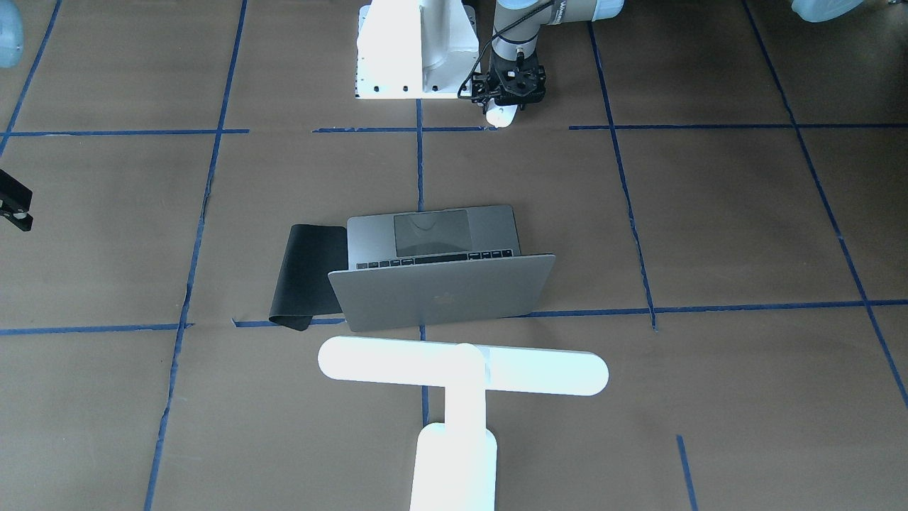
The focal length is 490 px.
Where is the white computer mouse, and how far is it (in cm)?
(501, 116), 99.5 cm
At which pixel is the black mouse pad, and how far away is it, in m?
(304, 290), 0.839 m
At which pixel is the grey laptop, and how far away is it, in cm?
(407, 271), 65.1 cm
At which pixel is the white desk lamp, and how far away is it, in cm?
(455, 465), 42.3 cm
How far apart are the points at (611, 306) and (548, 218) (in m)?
0.200
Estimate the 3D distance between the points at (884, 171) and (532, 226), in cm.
75.5
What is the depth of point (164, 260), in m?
0.852
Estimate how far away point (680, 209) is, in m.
0.948
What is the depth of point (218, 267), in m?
0.855
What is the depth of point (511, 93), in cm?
81.6
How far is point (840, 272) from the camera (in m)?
0.911
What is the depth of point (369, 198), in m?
0.925
